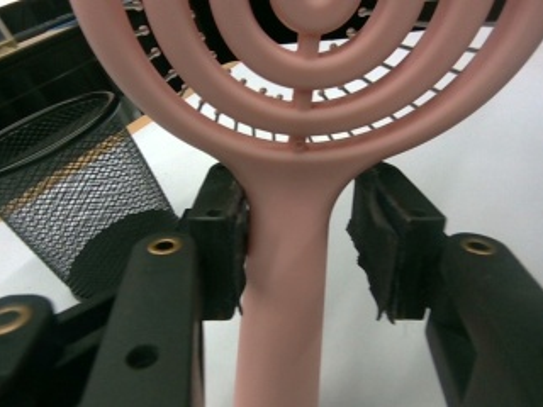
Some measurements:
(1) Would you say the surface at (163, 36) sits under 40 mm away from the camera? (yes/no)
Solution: No.
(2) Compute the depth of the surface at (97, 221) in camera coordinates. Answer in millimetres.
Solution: 197 mm.
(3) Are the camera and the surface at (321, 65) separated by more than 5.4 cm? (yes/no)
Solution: Yes.
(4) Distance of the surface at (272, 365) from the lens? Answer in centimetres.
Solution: 10.8 cm.
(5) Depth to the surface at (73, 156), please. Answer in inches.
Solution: 6.9 in.
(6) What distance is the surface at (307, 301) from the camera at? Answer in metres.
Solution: 0.105 m.
